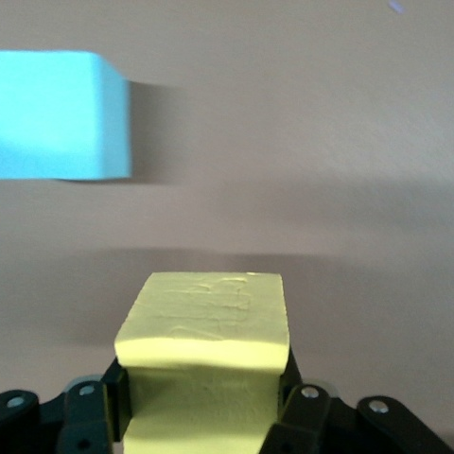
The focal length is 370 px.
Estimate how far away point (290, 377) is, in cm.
12.5
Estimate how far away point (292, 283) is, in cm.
26.0
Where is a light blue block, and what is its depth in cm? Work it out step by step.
Pixel: (52, 108)
Opposite edges: (49, 51), (49, 178)
Apparent span = 178 - 51 = 127 px
Real span ≈ 6.0 cm
Depth = focal length × real span / apparent span = 370 × 6.0 / 127 = 17.5 cm
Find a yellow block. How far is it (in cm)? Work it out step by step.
Pixel: (201, 344)
Opposite edges: (120, 363), (286, 363)
Apparent span = 286 - 120 = 166 px
Real span ≈ 5.9 cm
Depth = focal length × real span / apparent span = 370 × 5.9 / 166 = 13.2 cm
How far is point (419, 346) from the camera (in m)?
0.272
